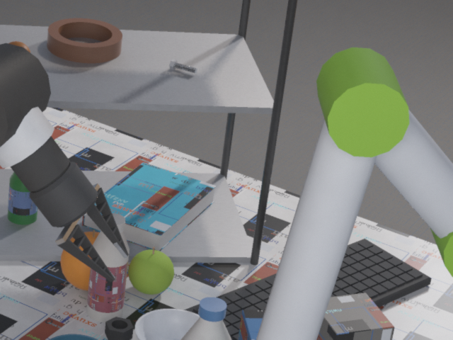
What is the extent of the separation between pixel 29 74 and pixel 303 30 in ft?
9.815

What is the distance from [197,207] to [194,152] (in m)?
1.612

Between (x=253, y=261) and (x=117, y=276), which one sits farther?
(x=253, y=261)

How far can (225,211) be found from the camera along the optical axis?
223.2 centimetres

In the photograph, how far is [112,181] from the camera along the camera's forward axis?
2273 millimetres

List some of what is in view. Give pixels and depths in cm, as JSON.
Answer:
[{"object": "nut", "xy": [119, 329], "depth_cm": 193.2}, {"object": "bottle", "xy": [103, 290], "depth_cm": 192.5}]

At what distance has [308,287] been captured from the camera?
4.485 ft

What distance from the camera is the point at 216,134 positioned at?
3916mm

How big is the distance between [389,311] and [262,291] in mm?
179

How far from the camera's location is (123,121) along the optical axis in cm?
391.7

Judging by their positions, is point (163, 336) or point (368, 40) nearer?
point (163, 336)

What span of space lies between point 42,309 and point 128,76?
0.342 meters

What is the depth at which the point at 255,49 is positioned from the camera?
4461 millimetres

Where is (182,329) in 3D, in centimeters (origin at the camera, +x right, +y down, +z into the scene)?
(-5.6, 20.5, 193.1)

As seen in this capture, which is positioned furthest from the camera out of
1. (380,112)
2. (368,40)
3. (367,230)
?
(368,40)

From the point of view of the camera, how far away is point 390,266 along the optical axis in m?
2.129

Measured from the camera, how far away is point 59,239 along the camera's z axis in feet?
5.622

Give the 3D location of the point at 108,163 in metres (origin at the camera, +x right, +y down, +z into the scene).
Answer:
(-0.184, -0.009, 2.343)
